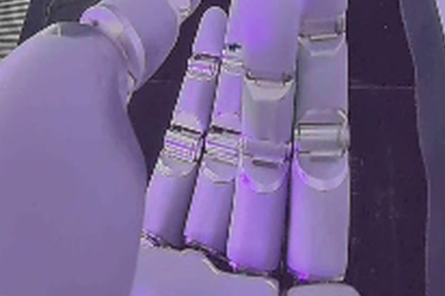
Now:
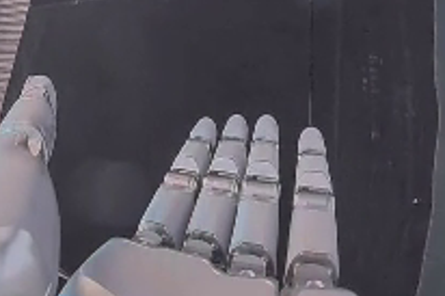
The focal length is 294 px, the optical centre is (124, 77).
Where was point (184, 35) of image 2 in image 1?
[155, 127]
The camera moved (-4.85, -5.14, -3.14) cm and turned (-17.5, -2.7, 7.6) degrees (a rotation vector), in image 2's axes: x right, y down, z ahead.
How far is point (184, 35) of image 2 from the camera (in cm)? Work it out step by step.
Same point in image 1: (155, 127)
Lens distortion: too large to triangulate
Estimated depth ≈ 79.9 cm
